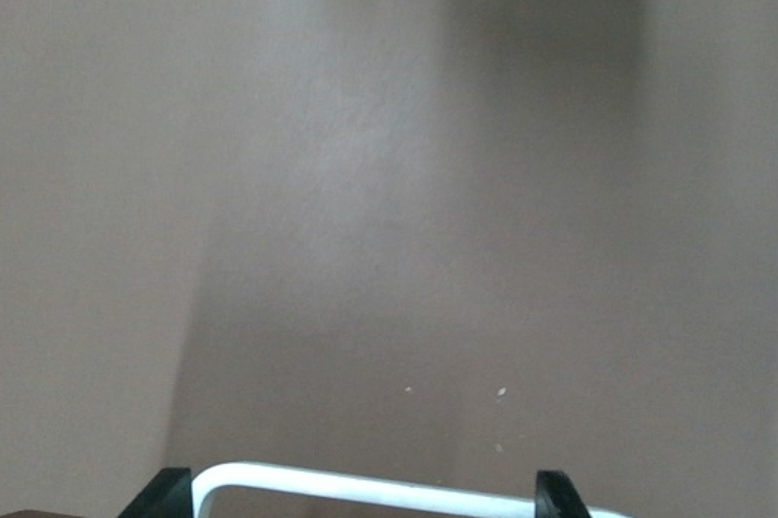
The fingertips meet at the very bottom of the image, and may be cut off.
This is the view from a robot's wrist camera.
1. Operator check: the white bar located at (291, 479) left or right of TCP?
left
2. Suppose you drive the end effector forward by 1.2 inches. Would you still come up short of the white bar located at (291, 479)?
yes
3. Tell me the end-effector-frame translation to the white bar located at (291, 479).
1.4 inches left, then 1.0 inches down, then 2.8 inches forward
